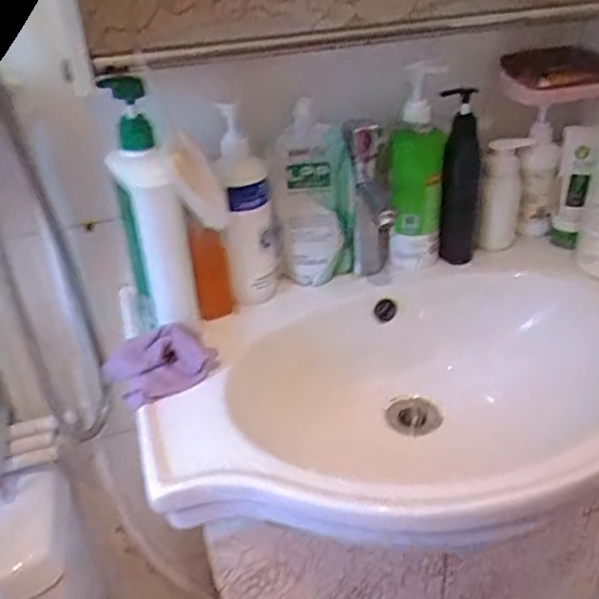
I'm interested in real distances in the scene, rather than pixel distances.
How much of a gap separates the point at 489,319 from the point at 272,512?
413mm

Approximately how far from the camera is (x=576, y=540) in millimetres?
865

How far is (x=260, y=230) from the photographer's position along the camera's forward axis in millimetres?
720

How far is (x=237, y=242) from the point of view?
0.719 m

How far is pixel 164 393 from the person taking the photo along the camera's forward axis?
630 millimetres

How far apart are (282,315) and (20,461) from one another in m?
0.410

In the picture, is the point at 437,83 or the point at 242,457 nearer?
the point at 242,457

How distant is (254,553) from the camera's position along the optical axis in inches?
26.20

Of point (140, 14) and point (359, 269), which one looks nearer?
point (140, 14)

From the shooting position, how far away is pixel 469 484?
52.3cm

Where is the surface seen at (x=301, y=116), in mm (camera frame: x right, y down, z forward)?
(3, -202, 695)

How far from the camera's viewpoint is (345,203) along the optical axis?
75.6 cm

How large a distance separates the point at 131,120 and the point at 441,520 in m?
0.465

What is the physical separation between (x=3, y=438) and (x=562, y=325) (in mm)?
719

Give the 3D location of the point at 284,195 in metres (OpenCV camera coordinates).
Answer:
(-0.018, -0.125, 0.753)

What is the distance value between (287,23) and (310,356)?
1.343 ft

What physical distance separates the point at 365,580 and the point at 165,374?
0.362 metres

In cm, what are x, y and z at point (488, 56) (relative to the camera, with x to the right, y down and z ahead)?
(21.1, -27.2, 70.5)

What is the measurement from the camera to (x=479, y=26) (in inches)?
26.54

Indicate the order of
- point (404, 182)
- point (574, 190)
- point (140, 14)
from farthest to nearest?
point (404, 182)
point (574, 190)
point (140, 14)

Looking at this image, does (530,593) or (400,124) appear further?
(530,593)

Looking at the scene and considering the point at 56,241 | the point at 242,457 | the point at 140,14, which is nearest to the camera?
the point at 242,457

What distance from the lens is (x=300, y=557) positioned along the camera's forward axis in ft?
2.261
